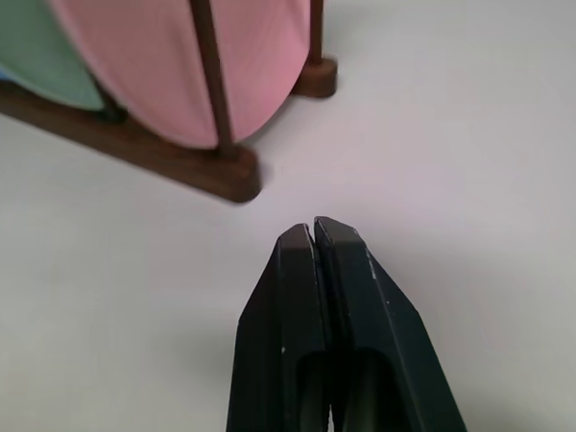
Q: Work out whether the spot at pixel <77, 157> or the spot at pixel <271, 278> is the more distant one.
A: It's the spot at pixel <77, 157>.
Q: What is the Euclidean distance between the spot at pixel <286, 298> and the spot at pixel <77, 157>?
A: Just about 20.9 cm.
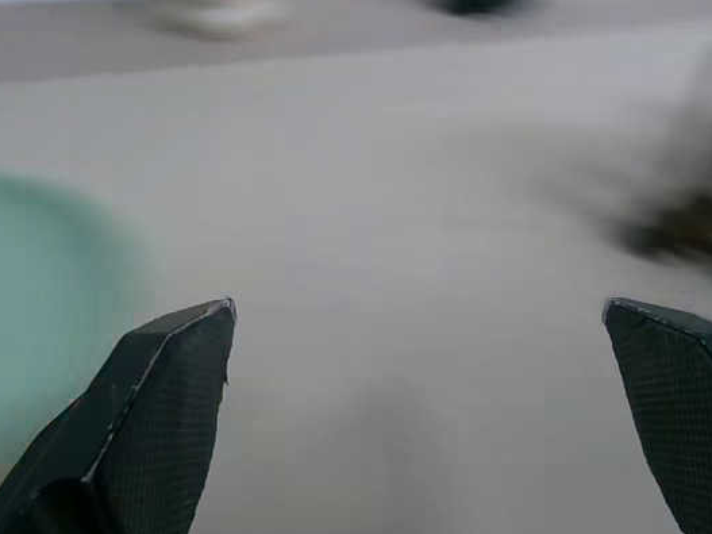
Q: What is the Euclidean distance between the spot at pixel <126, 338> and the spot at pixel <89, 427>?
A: Just about 1.8 cm.
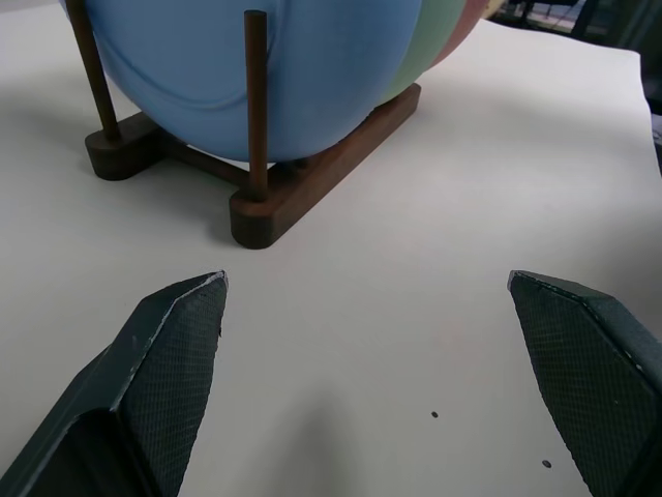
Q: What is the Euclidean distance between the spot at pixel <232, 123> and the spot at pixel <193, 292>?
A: Just about 12.2 cm.
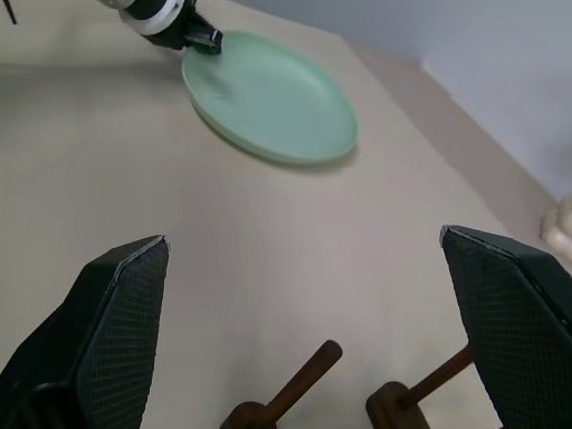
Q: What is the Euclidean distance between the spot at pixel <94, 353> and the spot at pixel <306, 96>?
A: Just about 49.3 cm.
